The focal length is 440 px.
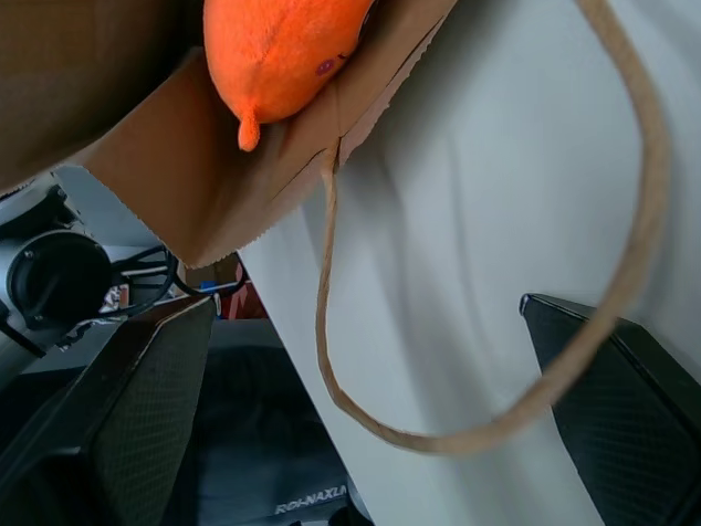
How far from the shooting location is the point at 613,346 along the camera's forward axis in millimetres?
69

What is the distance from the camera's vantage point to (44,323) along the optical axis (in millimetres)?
267

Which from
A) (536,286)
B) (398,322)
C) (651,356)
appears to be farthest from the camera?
(398,322)

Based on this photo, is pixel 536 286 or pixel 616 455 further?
pixel 536 286

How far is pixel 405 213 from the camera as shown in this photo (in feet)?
0.474

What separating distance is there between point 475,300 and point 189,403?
75mm

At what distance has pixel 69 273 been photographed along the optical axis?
0.889 feet

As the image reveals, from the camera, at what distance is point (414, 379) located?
14.2 cm

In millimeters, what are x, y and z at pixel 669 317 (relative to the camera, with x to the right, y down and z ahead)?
(59, 10, 81)

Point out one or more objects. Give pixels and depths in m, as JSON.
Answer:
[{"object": "orange toy", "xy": [284, 54], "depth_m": 0.122}]

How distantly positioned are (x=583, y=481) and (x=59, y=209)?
30.6 cm

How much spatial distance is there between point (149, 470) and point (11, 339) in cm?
27.0

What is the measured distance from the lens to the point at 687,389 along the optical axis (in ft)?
0.201

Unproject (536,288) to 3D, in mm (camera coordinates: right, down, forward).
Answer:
(42, 6, 98)

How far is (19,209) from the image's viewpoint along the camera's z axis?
0.838 ft

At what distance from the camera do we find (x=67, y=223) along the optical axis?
0.920 feet

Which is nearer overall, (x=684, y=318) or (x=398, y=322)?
(x=684, y=318)

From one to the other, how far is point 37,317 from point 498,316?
0.277 meters
